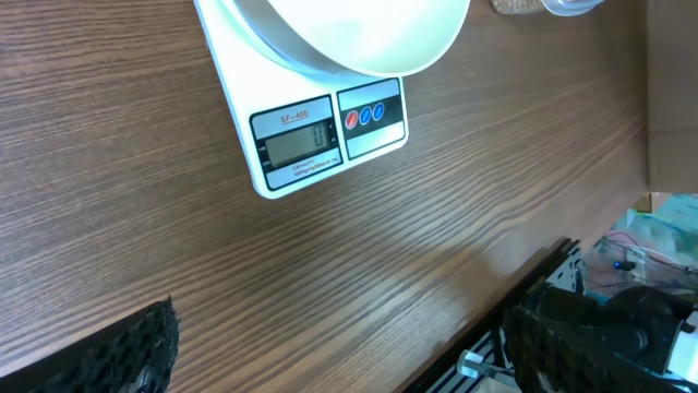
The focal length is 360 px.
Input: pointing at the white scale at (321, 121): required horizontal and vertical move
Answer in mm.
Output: Shift 21 millimetres to the left and 6 millimetres up.
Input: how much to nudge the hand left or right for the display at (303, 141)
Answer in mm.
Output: For the display at (303, 141): 33 millimetres to the left.
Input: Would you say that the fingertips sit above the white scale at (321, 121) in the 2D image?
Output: No.
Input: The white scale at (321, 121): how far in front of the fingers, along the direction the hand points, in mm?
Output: About 193 millimetres along the axis.
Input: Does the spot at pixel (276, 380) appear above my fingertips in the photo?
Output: No.
